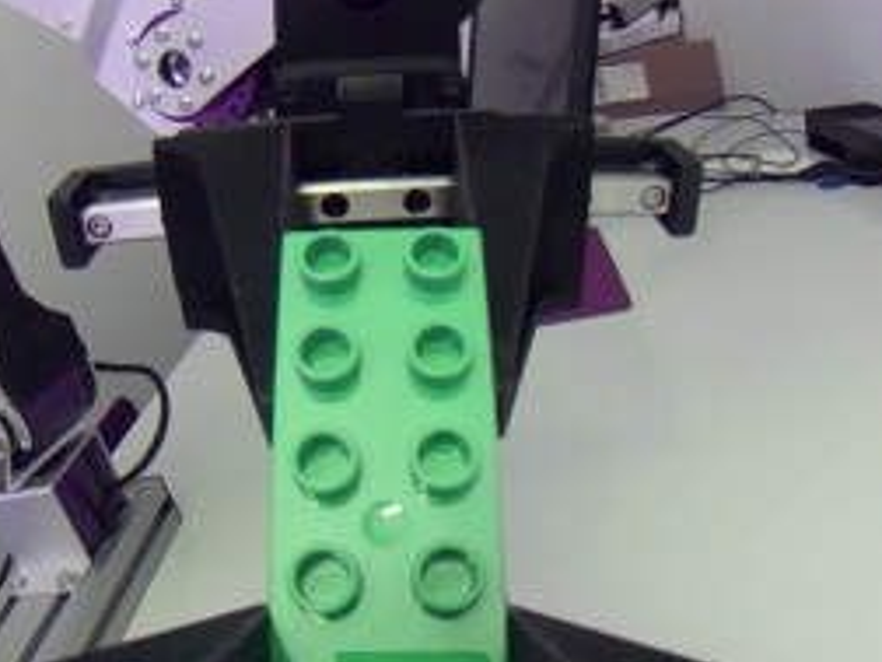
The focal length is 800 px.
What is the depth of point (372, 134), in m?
0.19
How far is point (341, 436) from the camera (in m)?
0.11
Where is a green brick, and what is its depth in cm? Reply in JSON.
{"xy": [386, 583], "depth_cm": 10.8}
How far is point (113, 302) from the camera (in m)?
2.11
